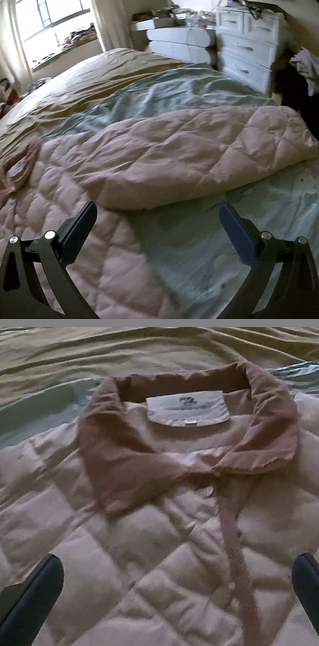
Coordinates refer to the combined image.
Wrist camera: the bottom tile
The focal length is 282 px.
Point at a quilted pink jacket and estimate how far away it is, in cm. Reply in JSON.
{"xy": [158, 600], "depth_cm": 18.3}
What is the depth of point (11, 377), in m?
0.457
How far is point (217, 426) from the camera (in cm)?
29.2
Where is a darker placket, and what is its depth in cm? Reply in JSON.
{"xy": [245, 591], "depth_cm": 18.2}
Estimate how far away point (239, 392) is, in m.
0.321
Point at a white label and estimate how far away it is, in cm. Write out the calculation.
Pixel: (188, 412)
Endpoints: (146, 414), (227, 406)
Apparent span = sqrt((227 - 146)**2 + (414 - 406)**2) = 81 px
Actual span ~ 9.1 cm
Depth = focal length * actual span / apparent span = 282 * 9.1 / 81 = 31.7 cm
